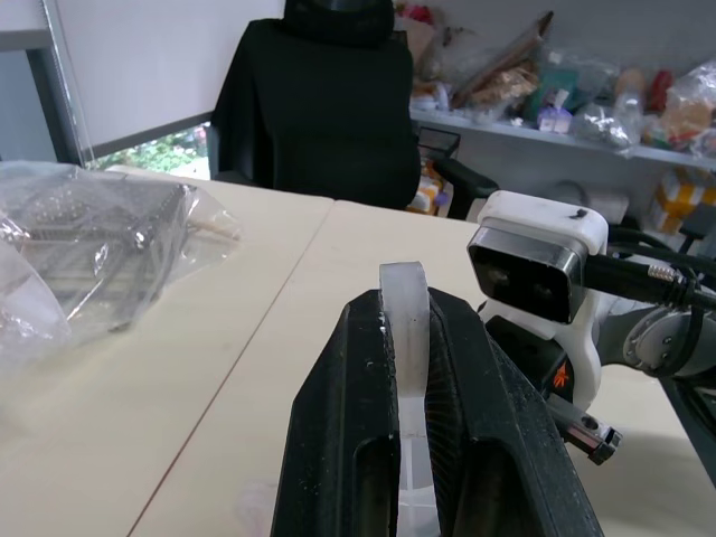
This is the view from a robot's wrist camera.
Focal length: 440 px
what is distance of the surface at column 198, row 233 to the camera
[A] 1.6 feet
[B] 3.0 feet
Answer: A
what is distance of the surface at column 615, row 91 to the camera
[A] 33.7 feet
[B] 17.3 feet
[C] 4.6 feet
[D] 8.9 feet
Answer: C
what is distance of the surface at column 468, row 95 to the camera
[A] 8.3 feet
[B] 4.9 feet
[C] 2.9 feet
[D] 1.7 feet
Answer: B
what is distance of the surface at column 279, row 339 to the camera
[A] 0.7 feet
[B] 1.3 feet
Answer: B
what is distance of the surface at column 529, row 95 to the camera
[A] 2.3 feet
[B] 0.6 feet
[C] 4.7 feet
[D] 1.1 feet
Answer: C
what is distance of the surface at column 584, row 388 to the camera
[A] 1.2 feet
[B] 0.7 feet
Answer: B
